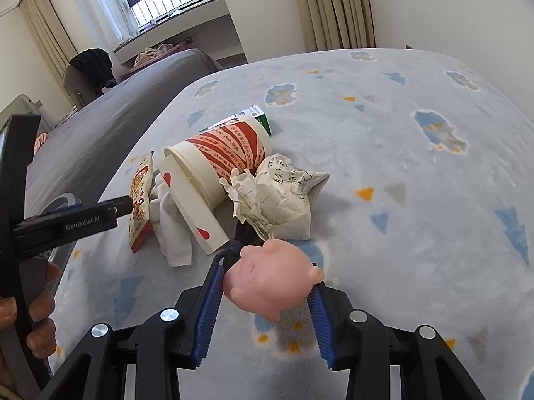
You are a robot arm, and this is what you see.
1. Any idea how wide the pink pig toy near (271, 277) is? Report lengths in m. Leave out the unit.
0.038
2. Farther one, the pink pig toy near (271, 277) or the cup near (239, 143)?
cup
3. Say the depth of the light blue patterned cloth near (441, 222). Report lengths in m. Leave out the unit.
0.144
